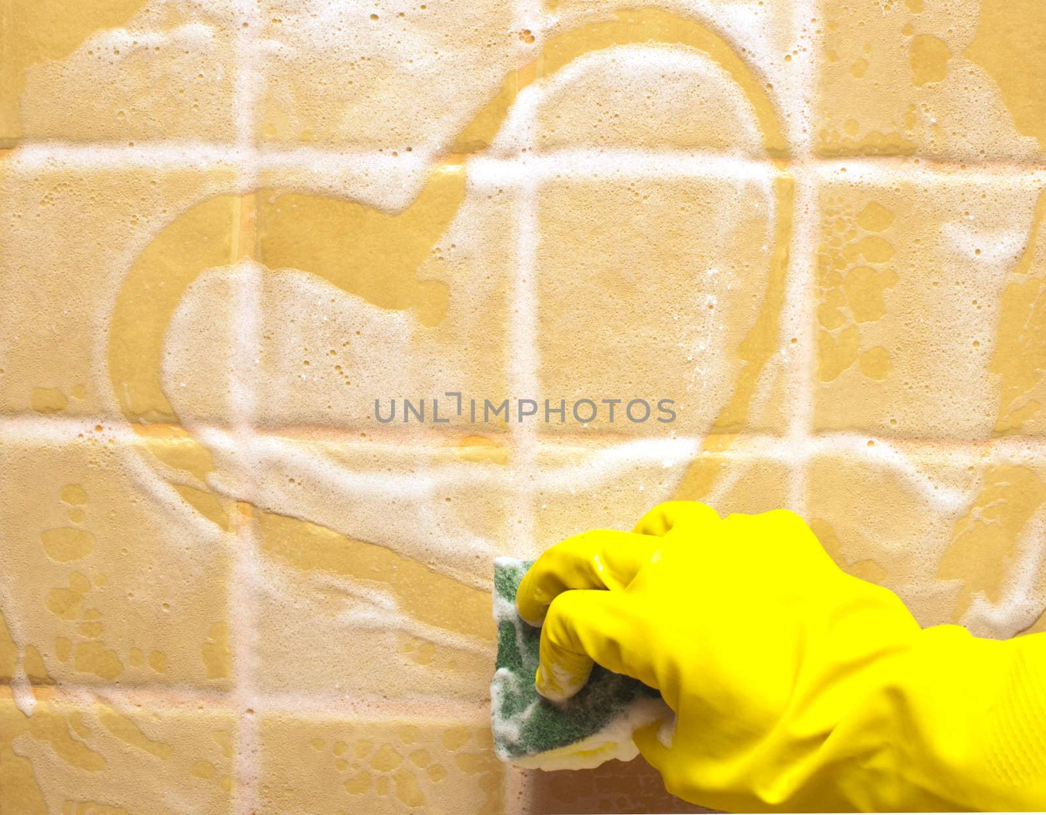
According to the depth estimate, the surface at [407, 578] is 45.6 centimeters from the camera.
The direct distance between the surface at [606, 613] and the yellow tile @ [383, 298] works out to 16.0 centimeters.
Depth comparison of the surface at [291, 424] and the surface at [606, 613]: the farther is the surface at [291, 424].
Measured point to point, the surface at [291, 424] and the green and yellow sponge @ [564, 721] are 15.5 centimeters apart.
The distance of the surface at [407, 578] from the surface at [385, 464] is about 4.6 centimeters.
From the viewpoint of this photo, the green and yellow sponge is 41.1 centimeters away.
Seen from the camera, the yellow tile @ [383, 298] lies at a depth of 45.6 centimeters.
